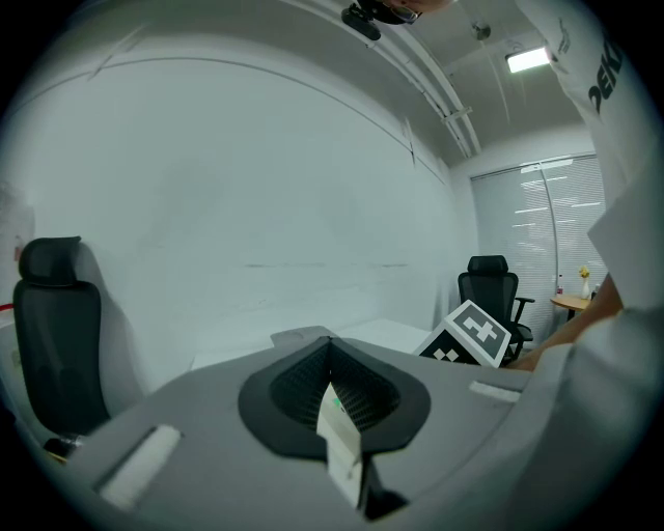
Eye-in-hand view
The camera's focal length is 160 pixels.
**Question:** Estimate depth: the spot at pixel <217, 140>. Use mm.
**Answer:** 436 mm

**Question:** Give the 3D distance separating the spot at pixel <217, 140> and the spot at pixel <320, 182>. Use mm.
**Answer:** 477 mm

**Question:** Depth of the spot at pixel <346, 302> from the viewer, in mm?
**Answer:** 753 mm

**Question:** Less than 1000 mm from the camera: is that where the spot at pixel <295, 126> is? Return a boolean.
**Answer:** true

